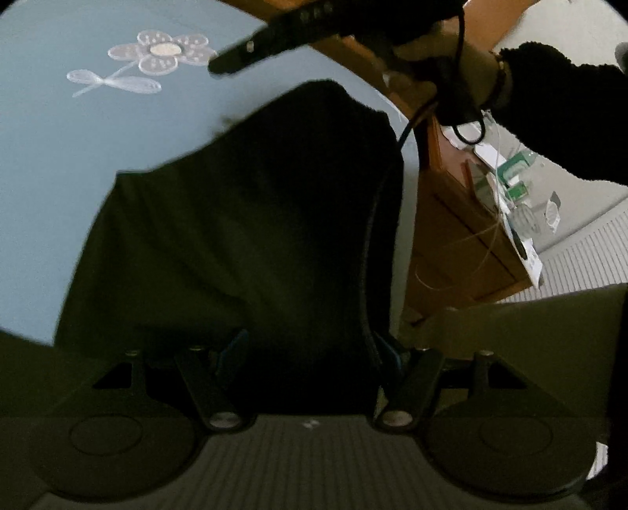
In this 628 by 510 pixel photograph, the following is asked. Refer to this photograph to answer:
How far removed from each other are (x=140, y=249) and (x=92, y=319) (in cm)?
6.8

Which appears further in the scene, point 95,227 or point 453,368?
point 95,227

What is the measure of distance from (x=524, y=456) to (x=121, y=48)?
0.552 meters

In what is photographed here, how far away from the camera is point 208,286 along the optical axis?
0.697ft

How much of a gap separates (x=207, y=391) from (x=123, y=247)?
0.176 meters

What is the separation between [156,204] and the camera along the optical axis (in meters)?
0.220

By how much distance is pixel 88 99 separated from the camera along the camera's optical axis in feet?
0.735

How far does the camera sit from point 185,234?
224mm

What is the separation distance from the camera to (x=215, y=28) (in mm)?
427

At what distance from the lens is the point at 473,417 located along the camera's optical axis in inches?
2.16

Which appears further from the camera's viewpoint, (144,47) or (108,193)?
(144,47)

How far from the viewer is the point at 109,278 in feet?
0.573

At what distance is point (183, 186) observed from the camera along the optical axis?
243 mm

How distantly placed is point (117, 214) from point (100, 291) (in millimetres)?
70

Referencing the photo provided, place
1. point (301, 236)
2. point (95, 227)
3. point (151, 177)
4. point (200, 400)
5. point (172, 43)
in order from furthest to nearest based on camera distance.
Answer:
point (172, 43) > point (301, 236) > point (151, 177) > point (95, 227) > point (200, 400)

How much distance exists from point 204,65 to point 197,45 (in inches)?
3.00

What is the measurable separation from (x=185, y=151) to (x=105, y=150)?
0.090m

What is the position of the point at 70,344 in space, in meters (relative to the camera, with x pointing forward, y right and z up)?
(0.140, -0.163, -0.055)

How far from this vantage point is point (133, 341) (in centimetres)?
16.5

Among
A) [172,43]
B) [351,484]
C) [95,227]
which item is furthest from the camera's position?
[172,43]

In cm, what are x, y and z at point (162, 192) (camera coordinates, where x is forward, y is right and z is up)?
(22.7, -13.3, 6.2)

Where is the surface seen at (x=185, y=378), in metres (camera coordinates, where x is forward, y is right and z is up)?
(0.077, -0.038, -0.034)

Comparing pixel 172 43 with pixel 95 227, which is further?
pixel 172 43
